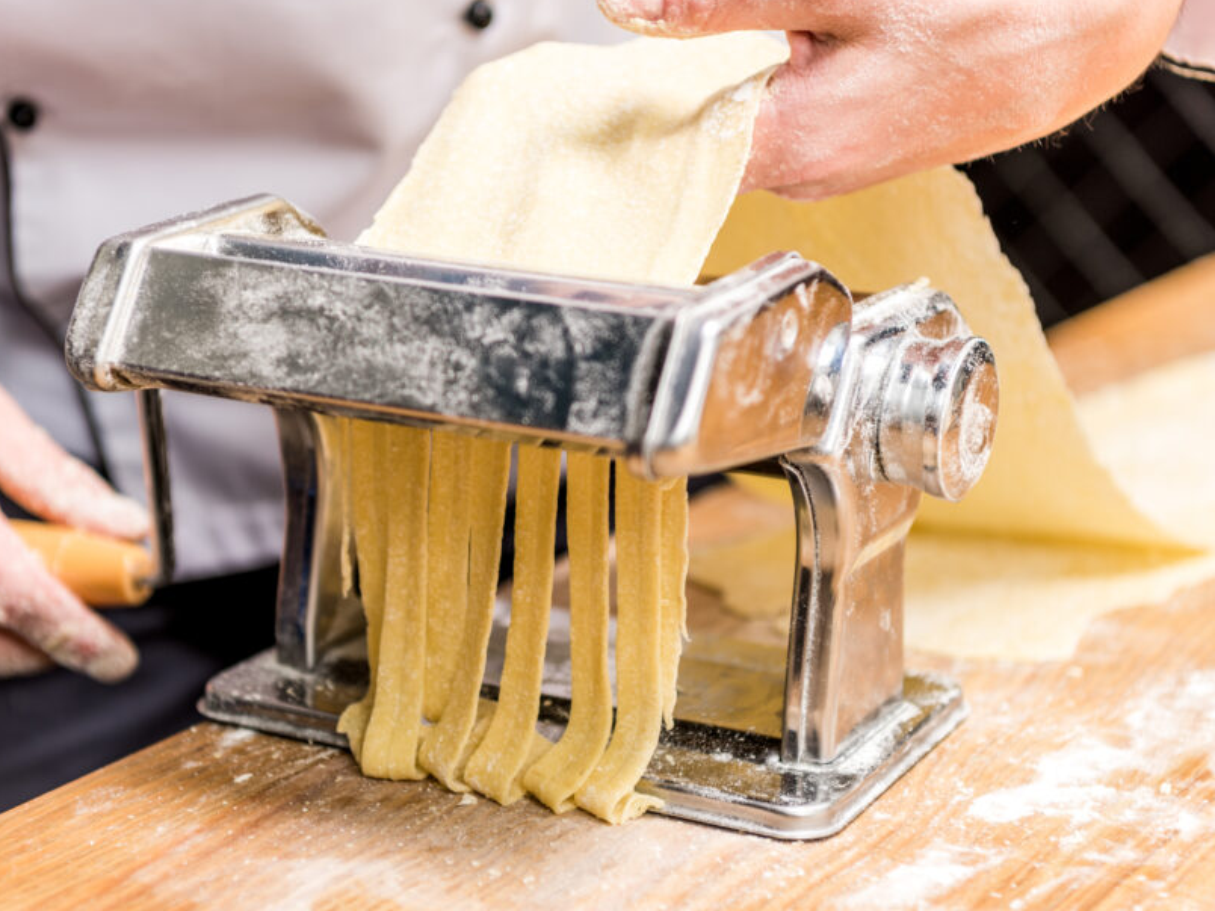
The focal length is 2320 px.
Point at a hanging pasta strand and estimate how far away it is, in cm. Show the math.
Position in the image: (584, 641)
Opposite edges: (571, 809), (593, 455)
Apparent span = sqrt((593 - 571)^2 + (809 - 455)^2) = 355 px
Actual span ≈ 8.5 cm
Depth = focal length * actual span / apparent span = 2320 * 8.5 / 355 = 55.5 cm
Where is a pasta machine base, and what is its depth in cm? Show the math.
Position in the image: (680, 754)
Opposite edges: (204, 692), (910, 766)
Apparent span = sqrt((910 - 204)^2 + (766 - 692)^2) = 710 px
Actual span ≈ 17.5 cm
Depth = focal length * actual span / apparent span = 2320 * 17.5 / 710 = 57.2 cm
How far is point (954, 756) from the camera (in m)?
0.584
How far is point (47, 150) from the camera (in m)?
0.695
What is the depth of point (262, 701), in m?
0.605
